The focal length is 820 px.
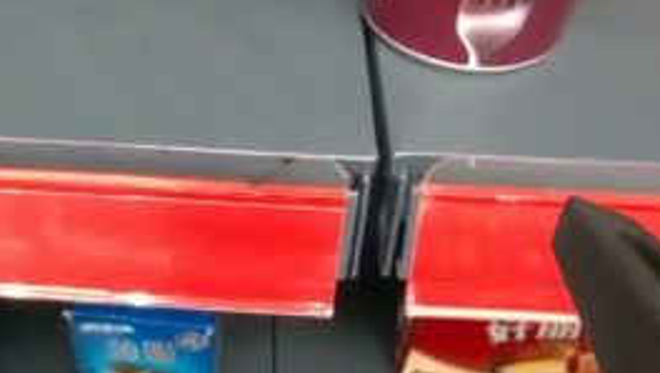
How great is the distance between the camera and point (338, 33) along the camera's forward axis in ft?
0.891

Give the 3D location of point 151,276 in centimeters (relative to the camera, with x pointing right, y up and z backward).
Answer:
(-5.3, -2.6, -23.4)

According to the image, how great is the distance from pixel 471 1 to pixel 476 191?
5.6cm

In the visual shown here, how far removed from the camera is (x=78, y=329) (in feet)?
1.708

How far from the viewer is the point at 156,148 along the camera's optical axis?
227 millimetres

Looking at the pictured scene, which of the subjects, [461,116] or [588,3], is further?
[588,3]

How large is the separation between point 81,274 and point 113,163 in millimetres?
35

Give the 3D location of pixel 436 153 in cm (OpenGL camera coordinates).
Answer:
(2.8, 0.9, -23.4)

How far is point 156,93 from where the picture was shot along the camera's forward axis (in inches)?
9.57

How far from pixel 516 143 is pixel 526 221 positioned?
0.073 feet

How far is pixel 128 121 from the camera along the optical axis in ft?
0.766

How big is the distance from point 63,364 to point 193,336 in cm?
14.2

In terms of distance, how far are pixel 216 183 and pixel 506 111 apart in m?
0.087

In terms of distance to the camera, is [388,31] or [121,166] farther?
[388,31]

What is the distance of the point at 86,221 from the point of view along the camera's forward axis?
8.87 inches

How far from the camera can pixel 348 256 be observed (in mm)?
236

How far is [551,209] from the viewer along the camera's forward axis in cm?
23.3

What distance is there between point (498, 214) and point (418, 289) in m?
0.030

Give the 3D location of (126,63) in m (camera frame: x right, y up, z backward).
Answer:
(-0.064, 0.038, -0.251)

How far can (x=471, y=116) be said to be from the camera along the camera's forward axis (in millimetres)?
247
